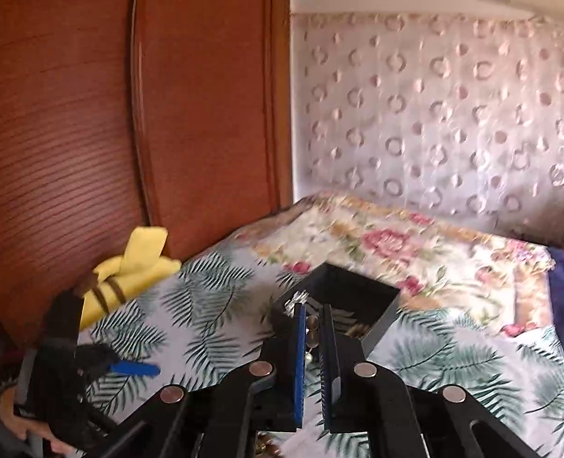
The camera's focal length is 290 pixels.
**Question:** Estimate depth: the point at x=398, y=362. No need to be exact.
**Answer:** 0.30 m

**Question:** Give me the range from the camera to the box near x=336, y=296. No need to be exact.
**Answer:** 0.42 m

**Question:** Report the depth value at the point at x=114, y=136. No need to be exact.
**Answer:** 0.81 m

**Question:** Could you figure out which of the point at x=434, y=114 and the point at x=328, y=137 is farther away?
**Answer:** The point at x=328, y=137

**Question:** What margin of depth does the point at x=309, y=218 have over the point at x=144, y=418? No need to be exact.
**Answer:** 1.28 m

